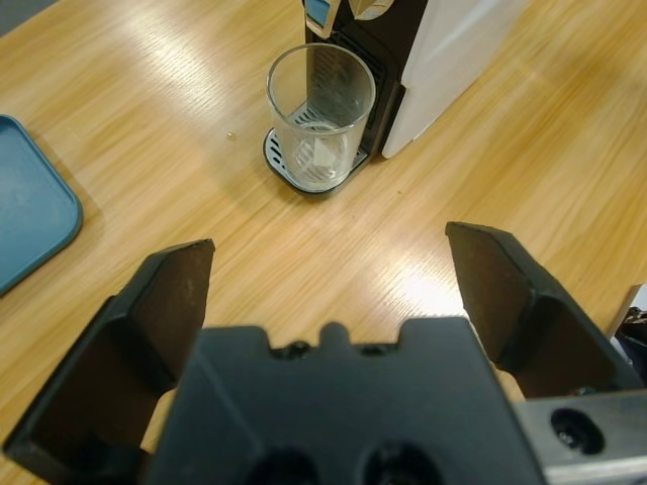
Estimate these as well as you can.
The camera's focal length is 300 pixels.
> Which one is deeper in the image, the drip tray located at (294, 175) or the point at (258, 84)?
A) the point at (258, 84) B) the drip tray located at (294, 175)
A)
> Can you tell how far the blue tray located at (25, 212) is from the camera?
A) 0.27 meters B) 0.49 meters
A)
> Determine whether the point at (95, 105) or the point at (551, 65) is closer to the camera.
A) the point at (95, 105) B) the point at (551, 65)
A)
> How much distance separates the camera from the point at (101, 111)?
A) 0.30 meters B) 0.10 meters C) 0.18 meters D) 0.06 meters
A)
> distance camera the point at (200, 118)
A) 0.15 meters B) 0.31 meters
B)
